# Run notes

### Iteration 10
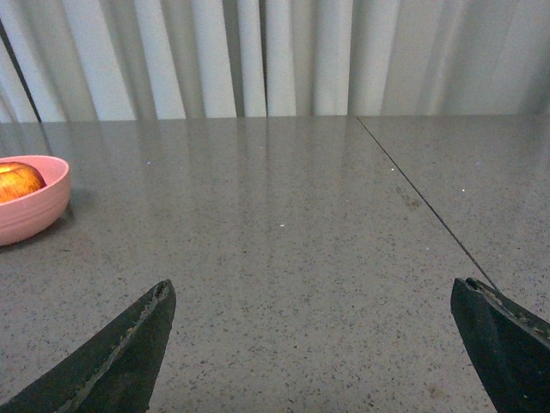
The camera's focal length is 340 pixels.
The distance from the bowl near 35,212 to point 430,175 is 463 millimetres.
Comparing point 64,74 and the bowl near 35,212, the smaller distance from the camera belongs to the bowl near 35,212.

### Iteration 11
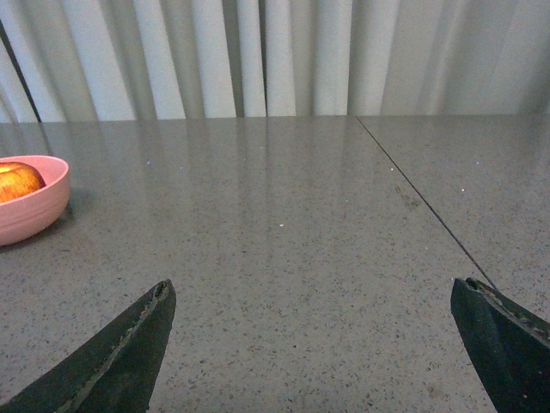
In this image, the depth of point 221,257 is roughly 314 millimetres.
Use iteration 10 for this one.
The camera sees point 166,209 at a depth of 392 millimetres.
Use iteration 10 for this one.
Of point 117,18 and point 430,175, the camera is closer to point 430,175.
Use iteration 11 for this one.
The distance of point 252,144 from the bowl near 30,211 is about 348 millimetres.
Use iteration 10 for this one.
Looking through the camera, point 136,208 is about 395 millimetres away.
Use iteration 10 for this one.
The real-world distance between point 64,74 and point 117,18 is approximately 161 millimetres.
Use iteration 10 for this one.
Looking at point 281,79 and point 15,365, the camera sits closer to point 15,365.
